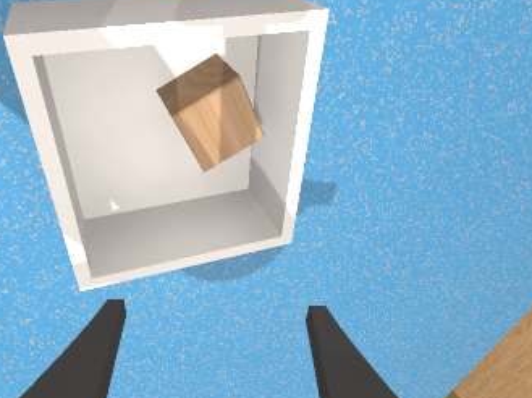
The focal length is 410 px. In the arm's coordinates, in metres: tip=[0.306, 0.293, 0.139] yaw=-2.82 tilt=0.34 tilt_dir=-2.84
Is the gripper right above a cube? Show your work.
Cube: pixel (212, 112)
Where the gripper would land: (159, 175)
Error right in the image ≈ 0.019 m
Error up in the image ≈ 0.047 m
Image right, in the arm's axes = (cos(yaw), sin(yaw)) = (cos(-2.82), sin(-2.82)) = (-0.949, -0.316)
Image up, in the arm's axes = (-sin(yaw), cos(yaw)) = (0.316, -0.949)
Move = error right * image right + error up * image up = 0.019 * (-0.949, -0.316) + 0.047 * (0.316, -0.949) = (-0.003, -0.051) m
Target = tip + move = (0.306, 0.293) + (-0.003, -0.051) = (0.303, 0.242) m
Length of the move = sqrt((-0.003)^2 + (-0.051)^2) = 0.051 m
Lined up (within 0.02 m)? 0.051 >= 0.02, so no
